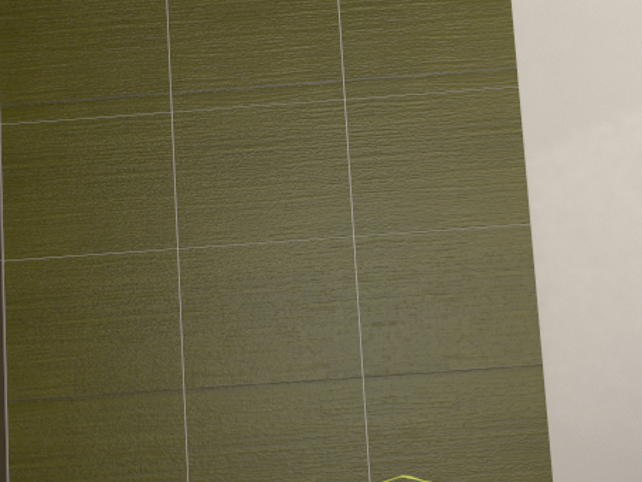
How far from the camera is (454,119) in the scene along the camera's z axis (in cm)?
373

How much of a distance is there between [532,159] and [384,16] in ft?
2.04

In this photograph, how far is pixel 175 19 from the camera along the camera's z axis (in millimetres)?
3826

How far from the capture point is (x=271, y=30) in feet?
12.5

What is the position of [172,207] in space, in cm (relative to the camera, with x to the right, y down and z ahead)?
(-44, -10, 375)

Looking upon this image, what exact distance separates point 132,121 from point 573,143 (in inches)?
51.9

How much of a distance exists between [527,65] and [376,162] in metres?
0.54

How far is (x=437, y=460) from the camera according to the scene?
359 centimetres

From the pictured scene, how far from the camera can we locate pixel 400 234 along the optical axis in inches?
145

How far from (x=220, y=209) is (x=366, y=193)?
44 cm

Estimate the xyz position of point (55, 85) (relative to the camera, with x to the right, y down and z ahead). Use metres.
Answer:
(-0.80, -0.47, 3.82)

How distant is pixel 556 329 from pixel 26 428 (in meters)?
1.56

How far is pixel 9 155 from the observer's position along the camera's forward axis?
12.5 feet

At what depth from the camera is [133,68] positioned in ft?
12.5

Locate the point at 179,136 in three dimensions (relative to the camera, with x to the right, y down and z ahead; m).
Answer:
(-0.42, -0.31, 3.77)

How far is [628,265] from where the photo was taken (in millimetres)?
3633

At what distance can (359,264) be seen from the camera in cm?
368

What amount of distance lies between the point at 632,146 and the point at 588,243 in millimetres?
317
